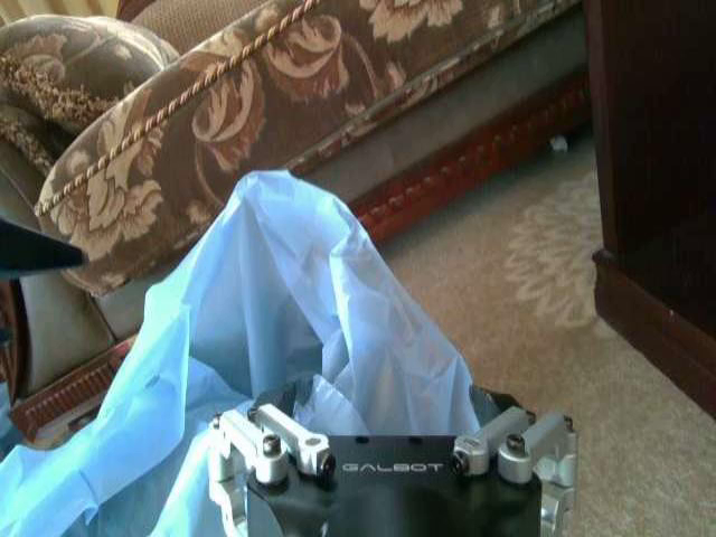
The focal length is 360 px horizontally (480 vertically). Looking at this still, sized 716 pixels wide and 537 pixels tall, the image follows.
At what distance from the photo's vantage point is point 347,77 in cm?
61.8

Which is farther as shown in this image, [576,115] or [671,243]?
[576,115]

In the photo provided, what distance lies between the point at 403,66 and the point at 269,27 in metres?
0.23

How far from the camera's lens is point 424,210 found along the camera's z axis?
2.572 ft

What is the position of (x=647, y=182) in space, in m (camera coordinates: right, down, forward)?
(0.343, -0.083, 0.432)

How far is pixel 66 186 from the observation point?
2.056 feet

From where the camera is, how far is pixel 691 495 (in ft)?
1.09

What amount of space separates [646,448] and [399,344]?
0.33 metres

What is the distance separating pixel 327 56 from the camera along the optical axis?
0.61 m

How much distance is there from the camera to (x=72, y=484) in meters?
0.20

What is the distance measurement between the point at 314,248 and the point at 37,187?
0.74 m

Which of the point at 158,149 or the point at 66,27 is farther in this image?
the point at 66,27

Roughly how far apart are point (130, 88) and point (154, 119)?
0.23 metres

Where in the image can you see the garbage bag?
[270, 302]

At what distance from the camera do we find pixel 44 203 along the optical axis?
0.64 meters

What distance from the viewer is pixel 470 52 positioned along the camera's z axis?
24.71 inches

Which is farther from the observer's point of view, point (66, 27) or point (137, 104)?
point (66, 27)

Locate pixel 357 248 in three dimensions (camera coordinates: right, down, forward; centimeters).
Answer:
(-0.3, -1.4, 25.4)
